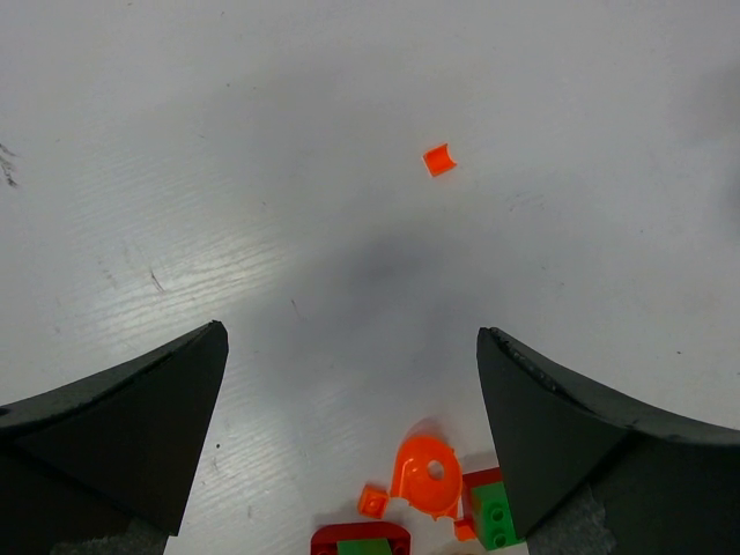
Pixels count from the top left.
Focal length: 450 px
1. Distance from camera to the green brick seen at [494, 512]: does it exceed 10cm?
yes
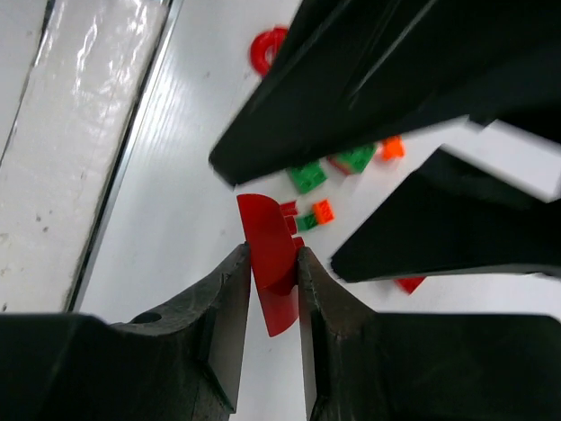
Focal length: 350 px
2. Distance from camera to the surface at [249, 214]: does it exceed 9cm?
yes
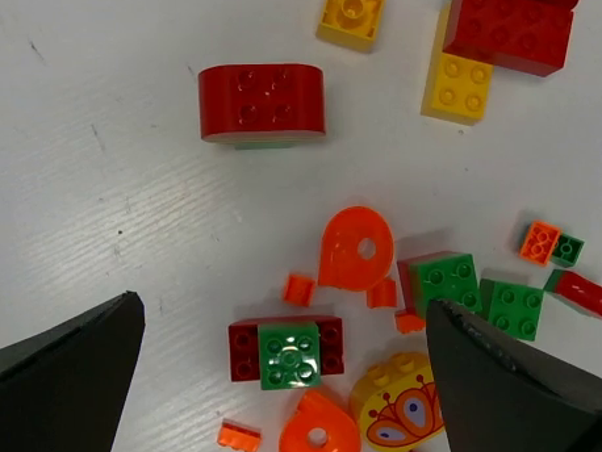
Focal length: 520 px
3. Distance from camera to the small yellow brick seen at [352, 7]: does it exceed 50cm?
no
